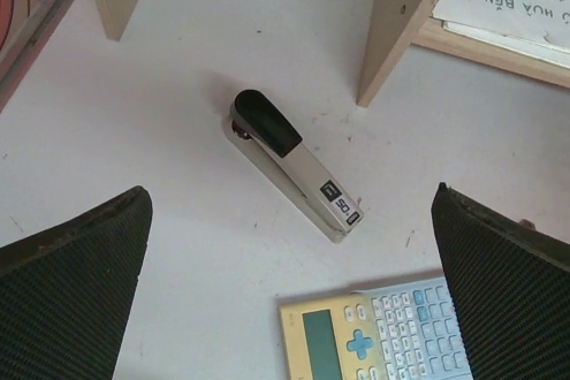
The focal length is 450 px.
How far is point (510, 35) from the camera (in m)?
0.345
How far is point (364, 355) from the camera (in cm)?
34.9
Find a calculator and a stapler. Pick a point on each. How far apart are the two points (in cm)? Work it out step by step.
Calculator: pixel (373, 343), depth ≈ 35.4 cm
Stapler: pixel (256, 128), depth ≈ 36.9 cm
Gap across the image ≈ 19.4 cm
Depth gap = 36.9 - 35.4 = 1.5 cm
Straight-line distance = √(gap across the image² + depth gap²) = √(19.4² + 1.5²) = 19.5 cm
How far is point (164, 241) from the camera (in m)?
0.374
